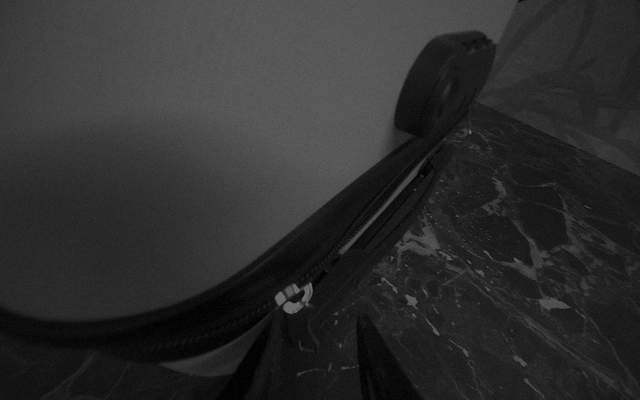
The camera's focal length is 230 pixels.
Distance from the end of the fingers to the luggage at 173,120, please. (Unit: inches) 3.4
